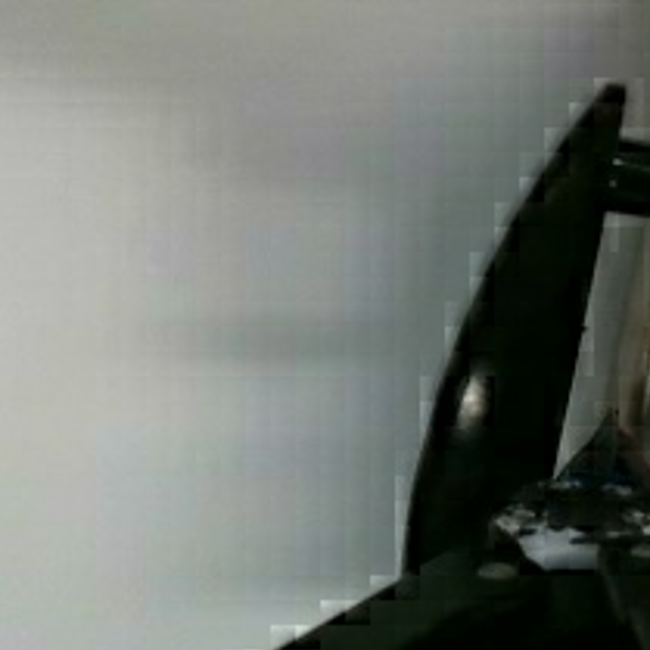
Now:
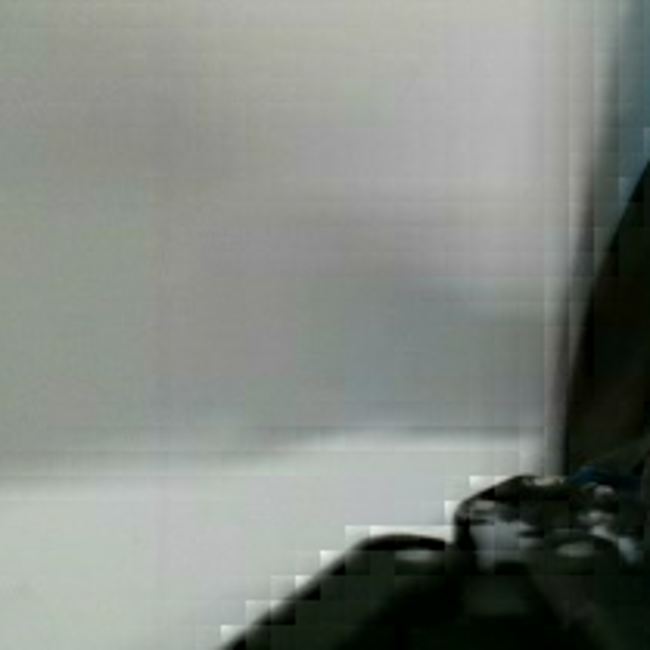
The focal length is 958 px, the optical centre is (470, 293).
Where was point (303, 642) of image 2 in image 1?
on the gripper
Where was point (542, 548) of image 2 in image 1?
on the gripper
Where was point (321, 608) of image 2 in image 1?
on the gripper
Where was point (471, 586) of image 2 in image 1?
on the gripper
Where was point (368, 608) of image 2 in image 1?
on the gripper
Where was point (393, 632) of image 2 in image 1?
on the gripper
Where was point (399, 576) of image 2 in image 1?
on the gripper
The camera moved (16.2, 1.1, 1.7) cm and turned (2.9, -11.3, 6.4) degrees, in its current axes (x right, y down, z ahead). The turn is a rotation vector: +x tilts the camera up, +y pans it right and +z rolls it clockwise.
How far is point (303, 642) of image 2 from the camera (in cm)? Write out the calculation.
Match in image 1: it moves with the camera, so can't triangulate
Depth ≈ 9.0 cm
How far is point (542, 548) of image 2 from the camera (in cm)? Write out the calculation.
Match in image 1: it moves with the camera, so can't triangulate
Depth ≈ 11.2 cm
